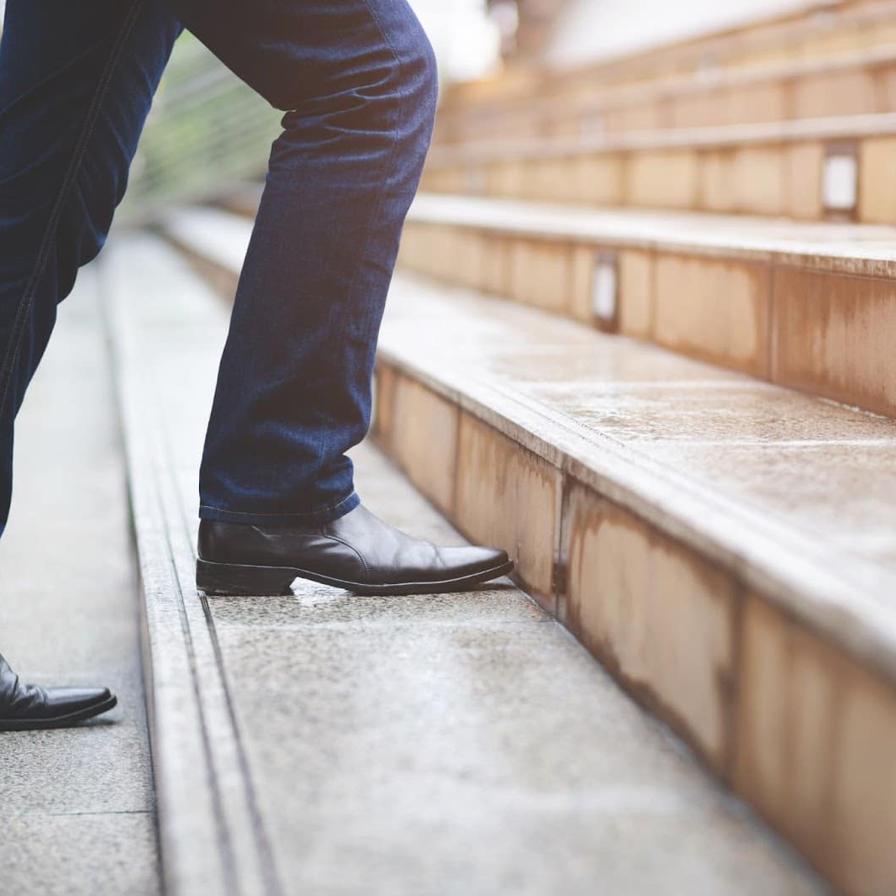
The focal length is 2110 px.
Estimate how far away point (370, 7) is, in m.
1.852
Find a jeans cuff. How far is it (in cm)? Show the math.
Position in the image: (281, 519)
Edges: (198, 515), (358, 505)
Span in pixels = sqrt((358 - 198)^2 + (515 - 505)^2) = 160 px
Physical span: about 14.9 cm
Distance = focal length * physical span / span in pixels = 2110 * 14.9 / 160 = 196.5 cm
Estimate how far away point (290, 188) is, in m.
1.893
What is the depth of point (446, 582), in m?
2.019
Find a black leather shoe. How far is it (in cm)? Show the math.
Position in the image: (337, 559)
Edges: (200, 556), (512, 564)
Span in pixels = sqrt((512 - 200)^2 + (564 - 556)^2) = 312 px
Physical span: about 29.4 cm
Distance = focal length * physical span / span in pixels = 2110 * 29.4 / 312 = 198.8 cm
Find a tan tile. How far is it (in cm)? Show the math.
Position in the image: (653, 619)
Edges: (572, 490), (725, 767)
Span in pixels = sqrt((725 - 572)^2 + (767 - 490)^2) = 316 px
Physical span: about 25.8 cm
Distance = focal length * physical span / span in pixels = 2110 * 25.8 / 316 = 172.3 cm
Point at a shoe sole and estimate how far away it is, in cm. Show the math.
Position in the image: (286, 576)
Edges: (197, 579), (509, 573)
Span in pixels = sqrt((509 - 197)^2 + (579 - 573)^2) = 312 px
Physical span: about 29.4 cm
Distance = focal length * physical span / span in pixels = 2110 * 29.4 / 312 = 198.8 cm
